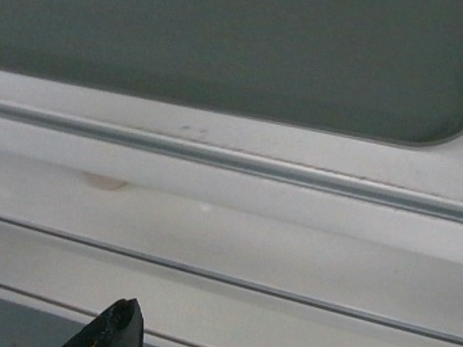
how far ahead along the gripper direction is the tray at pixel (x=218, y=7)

9.6 inches.

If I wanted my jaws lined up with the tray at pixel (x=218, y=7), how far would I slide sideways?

Left by 2.5 inches.

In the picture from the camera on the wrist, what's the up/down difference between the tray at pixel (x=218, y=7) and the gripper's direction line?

Up by 0.2 inches.

